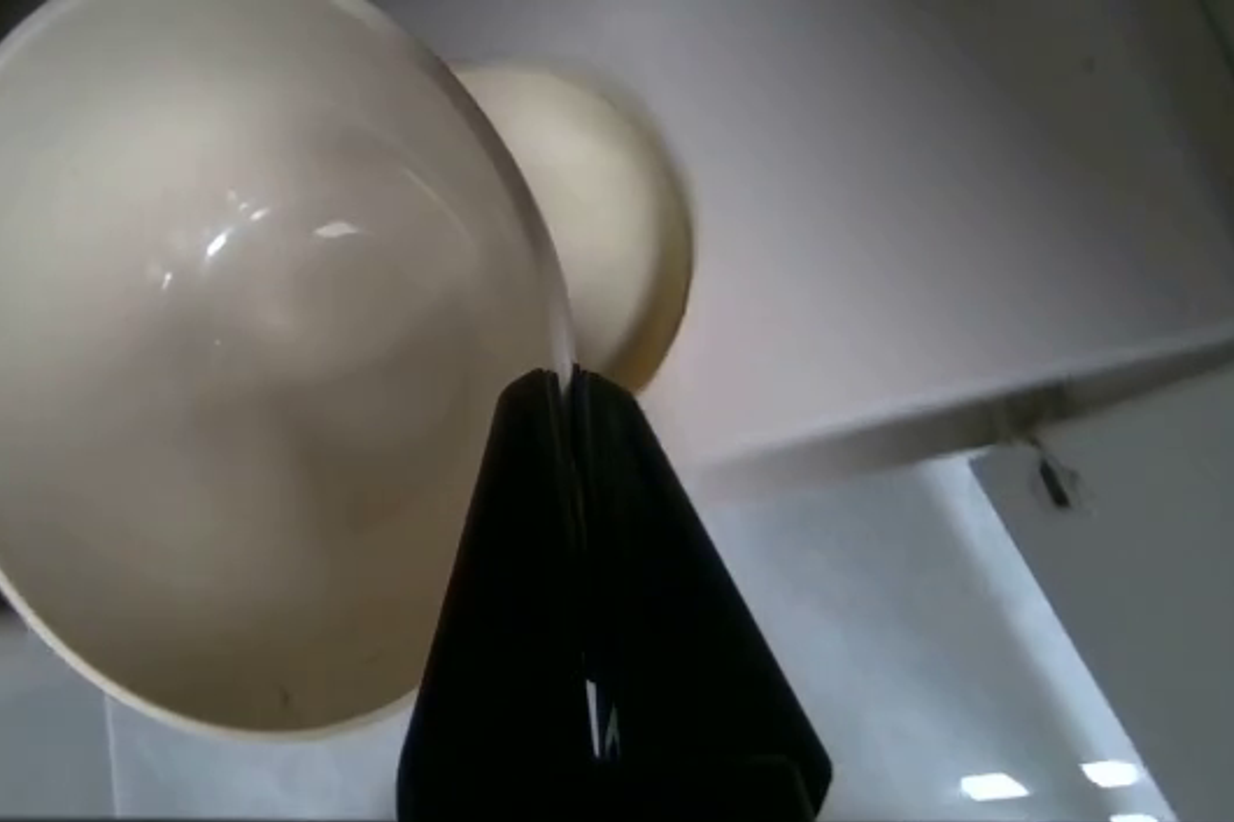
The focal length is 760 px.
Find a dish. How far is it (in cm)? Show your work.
Location: (597, 199)
Opposite edges: (542, 65), (665, 352)
Size in pixels = √((665 - 542)² + (352 - 65)²) = 312 px
Actual size ≈ 10.6 cm
Depth = focal length · actual size / size in pixels = 760 · 10.6 / 312 = 25.8 cm
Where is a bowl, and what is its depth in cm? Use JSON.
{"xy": [210, 399], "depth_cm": 18.8}
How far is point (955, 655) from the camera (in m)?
0.595
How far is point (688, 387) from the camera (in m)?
0.234
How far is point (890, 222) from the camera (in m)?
0.220
